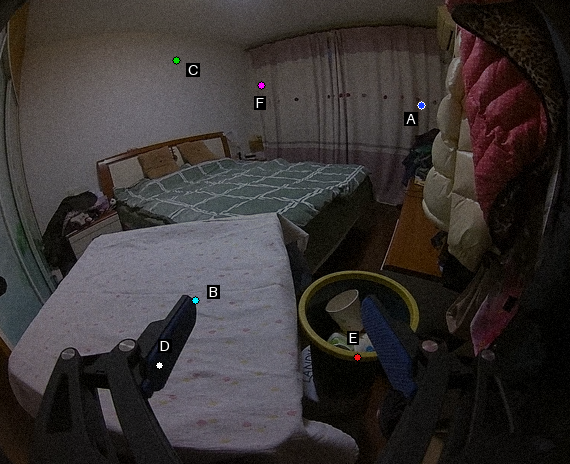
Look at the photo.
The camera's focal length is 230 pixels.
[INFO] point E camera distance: 30.5 centimetres
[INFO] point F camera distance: 324.0 centimetres
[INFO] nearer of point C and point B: point B
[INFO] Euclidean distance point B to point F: 382.1 centimetres
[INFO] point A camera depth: 225.5 centimetres
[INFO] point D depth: 6.7 centimetres
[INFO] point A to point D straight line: 329.8 centimetres
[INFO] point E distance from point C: 357.9 centimetres
